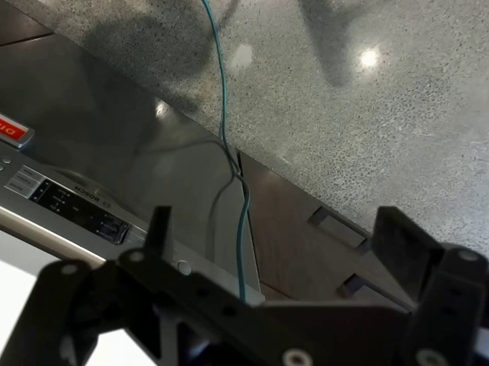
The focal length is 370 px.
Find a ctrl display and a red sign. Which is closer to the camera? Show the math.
Ctrl display: pixel (53, 197), depth ~ 44.8 cm
Red sign: pixel (12, 130), depth ~ 51.2 cm
Compare the depths: 44.8 < 51.2
Closer: ctrl display
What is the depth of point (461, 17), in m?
1.018
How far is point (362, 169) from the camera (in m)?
1.240
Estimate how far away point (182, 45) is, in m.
1.081
